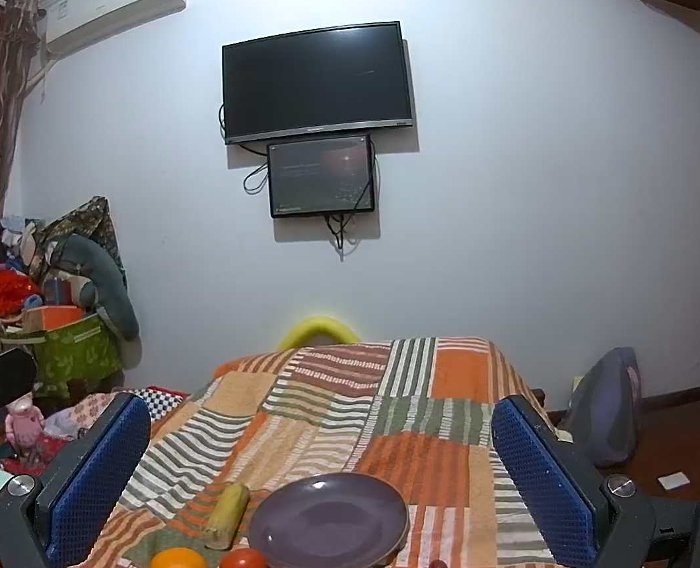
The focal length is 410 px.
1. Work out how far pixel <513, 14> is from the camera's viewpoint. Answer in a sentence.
It's about 1.33 metres away.
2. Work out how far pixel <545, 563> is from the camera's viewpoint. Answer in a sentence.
It's about 0.33 metres away.
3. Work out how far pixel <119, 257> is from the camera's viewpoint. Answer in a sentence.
It's about 1.67 metres away.
